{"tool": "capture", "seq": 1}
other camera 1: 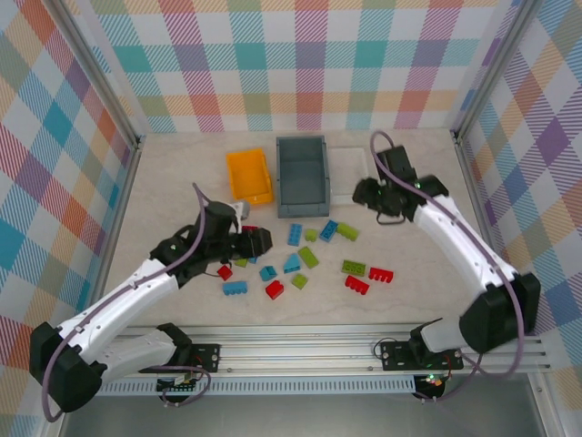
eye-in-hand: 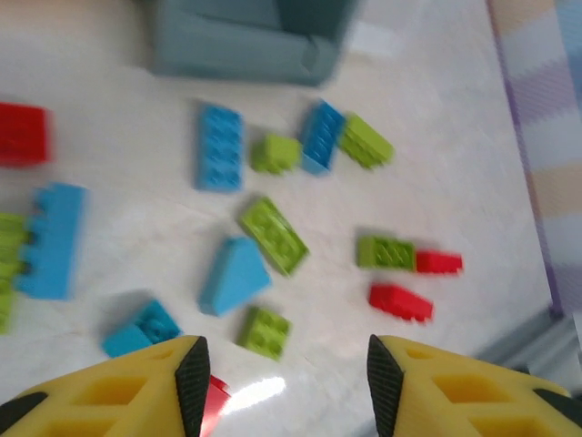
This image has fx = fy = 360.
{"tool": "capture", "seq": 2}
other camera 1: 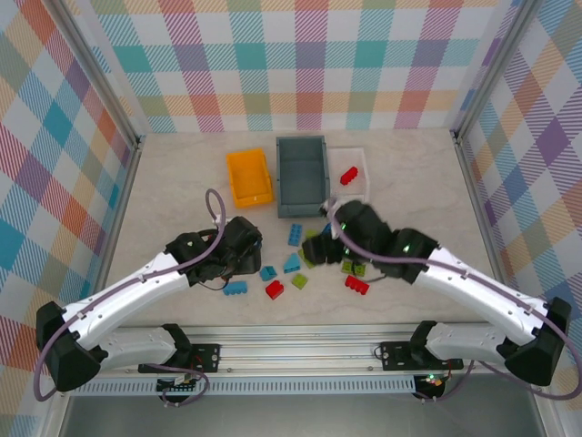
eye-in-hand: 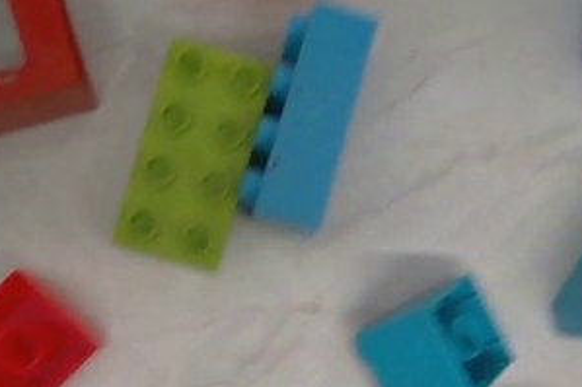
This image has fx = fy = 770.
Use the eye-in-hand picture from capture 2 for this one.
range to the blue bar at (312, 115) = 214 millimeters
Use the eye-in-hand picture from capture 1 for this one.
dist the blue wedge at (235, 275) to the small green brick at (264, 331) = 53 millimeters
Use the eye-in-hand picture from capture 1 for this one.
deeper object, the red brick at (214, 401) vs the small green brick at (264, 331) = the small green brick
